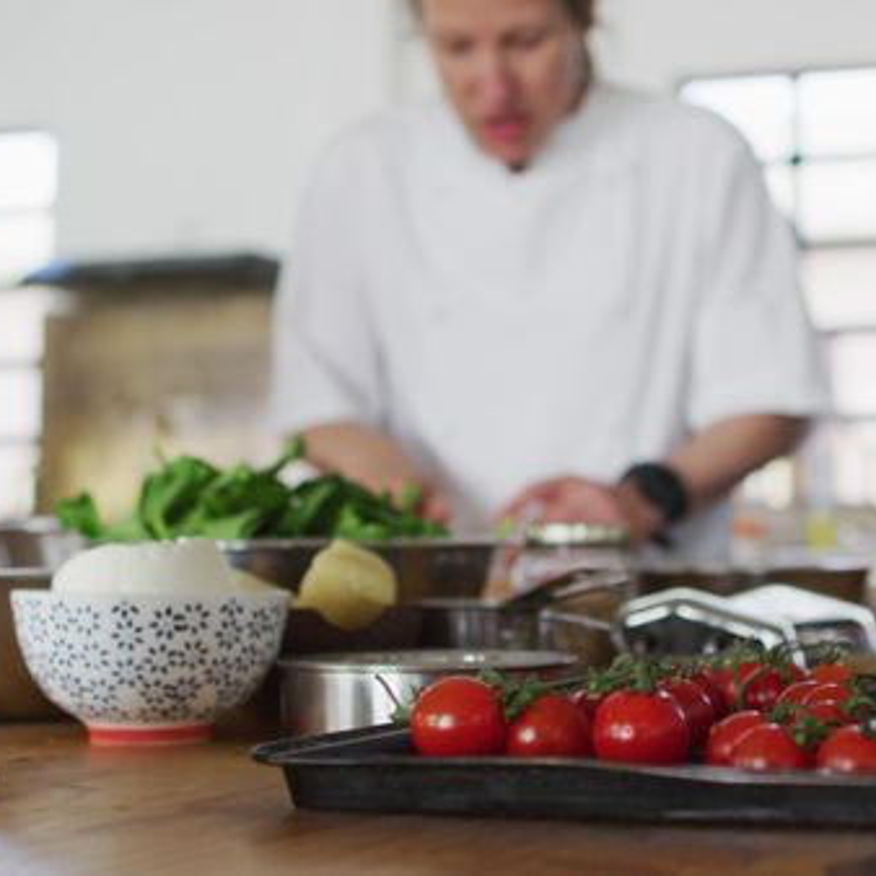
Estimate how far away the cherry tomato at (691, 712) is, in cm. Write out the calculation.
Edges: (664, 679), (705, 743)
Real span ≈ 2.9 cm
Span in pixels = √((705 - 664)² + (743 - 679)²) = 76 px
Focal length ≈ 1920 px
Distance from the camera = focal length · real span / span in pixels = 1920 · 2.9 / 76 = 73.3 cm
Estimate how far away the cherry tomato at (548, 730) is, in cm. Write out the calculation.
Edges: (507, 729), (589, 729)
Real span ≈ 2.9 cm
Span in pixels = 589 - 507 = 82 px
Distance from the camera = focal length · real span / span in pixels = 1920 · 2.9 / 82 = 67.9 cm
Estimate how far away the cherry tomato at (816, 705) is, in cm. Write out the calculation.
Edges: (777, 699), (848, 699)
Real span ≈ 2.6 cm
Span in pixels = 848 - 777 = 71 px
Distance from the camera = focal length · real span / span in pixels = 1920 · 2.6 / 71 = 70.3 cm
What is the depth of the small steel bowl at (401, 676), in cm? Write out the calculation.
Edges: (279, 695), (577, 668)
Real span ≈ 14.1 cm
Span in pixels = √((577 - 279)² + (695 - 668)²) = 299 px
Distance from the camera = focal length · real span / span in pixels = 1920 · 14.1 / 299 = 90.5 cm
